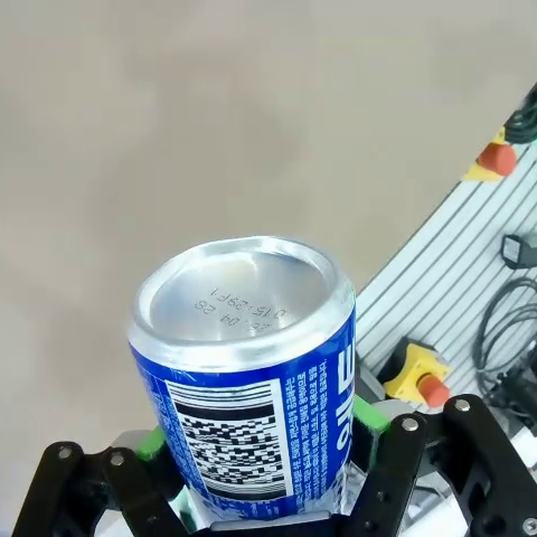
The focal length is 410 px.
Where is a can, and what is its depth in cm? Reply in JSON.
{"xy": [242, 324], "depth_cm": 8.7}
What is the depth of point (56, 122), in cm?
25.7
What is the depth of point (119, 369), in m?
0.35
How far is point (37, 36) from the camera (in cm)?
22.7
